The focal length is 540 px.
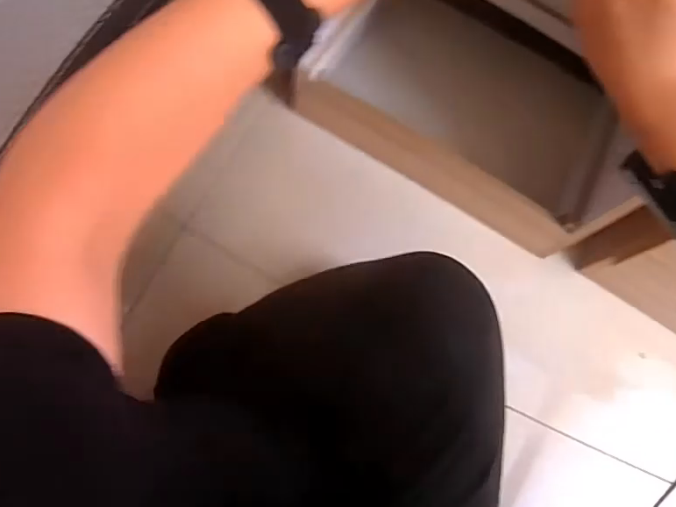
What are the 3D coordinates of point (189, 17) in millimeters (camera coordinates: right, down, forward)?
(-69, -106, 222)

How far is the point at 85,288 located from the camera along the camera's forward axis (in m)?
0.190

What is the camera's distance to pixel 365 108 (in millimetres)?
648

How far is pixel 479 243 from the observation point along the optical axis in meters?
0.699

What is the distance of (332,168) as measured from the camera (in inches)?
26.61

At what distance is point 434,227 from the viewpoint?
0.685m

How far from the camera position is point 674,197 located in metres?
0.263

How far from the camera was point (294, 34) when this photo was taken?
0.242 m

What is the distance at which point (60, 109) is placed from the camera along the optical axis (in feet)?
0.669

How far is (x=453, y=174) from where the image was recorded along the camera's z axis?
0.649m
